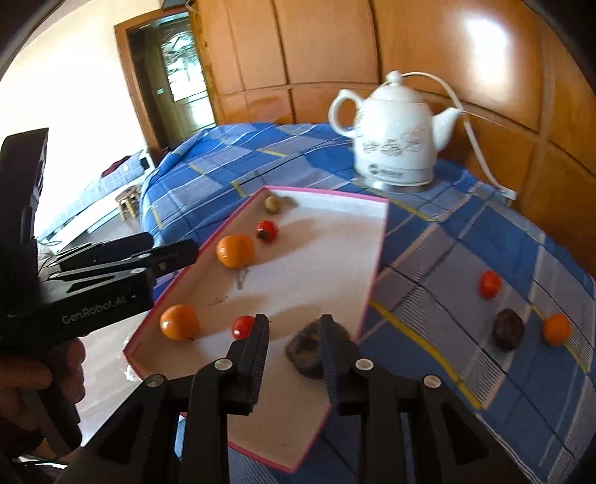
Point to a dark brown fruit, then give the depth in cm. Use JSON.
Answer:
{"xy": [307, 350], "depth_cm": 15.3}

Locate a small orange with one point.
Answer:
(556, 330)

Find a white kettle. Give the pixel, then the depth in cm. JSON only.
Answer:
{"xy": [395, 145], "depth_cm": 28.1}

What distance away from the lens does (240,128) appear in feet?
2.44

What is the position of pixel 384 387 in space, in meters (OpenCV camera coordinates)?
(0.031, 0.043, 0.064)

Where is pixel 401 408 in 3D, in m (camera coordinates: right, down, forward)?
(0.039, 0.054, 0.063)

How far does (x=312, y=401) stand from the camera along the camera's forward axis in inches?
5.85

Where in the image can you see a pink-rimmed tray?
(373, 260)

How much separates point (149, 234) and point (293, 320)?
0.16 metres

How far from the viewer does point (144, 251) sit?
0.12 metres

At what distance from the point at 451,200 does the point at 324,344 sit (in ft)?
1.13

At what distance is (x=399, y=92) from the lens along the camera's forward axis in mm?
251

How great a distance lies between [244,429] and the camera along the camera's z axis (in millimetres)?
138

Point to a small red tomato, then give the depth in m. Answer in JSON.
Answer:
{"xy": [242, 327], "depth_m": 0.178}

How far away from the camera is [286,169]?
1.367 feet

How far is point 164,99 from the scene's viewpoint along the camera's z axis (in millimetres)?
2794

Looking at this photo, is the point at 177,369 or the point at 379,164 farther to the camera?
the point at 379,164

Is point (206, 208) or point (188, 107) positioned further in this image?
point (188, 107)

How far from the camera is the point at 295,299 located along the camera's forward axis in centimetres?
22.0

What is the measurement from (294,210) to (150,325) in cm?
24.1

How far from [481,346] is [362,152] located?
32.3cm

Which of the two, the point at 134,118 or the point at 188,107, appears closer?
the point at 134,118
